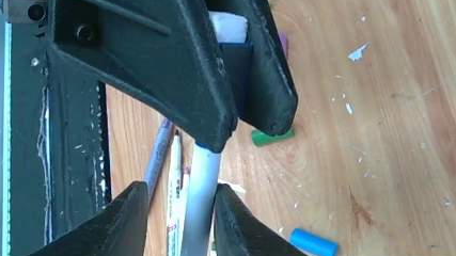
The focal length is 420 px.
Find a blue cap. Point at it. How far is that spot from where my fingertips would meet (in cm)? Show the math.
Where the fingertips would meet: at (179, 195), depth ≈ 14.9 cm
Blue cap: at (305, 241), depth ≈ 28.2 cm
Forward = object depth - fingertip depth = 28.2 - 14.9 = 13.3 cm
Right of the fingertips ≈ 8.0 cm
Down from the fingertips ≈ 4.9 cm
Distance = sqrt(forward^2 + right^2 + down^2) = sqrt(13.3^2 + 8.0^2 + 4.9^2) = 16.3 cm
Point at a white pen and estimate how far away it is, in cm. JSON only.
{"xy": [175, 150], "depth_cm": 34.6}
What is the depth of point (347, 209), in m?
0.285
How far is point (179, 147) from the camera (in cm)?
34.8
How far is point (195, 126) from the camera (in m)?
0.116
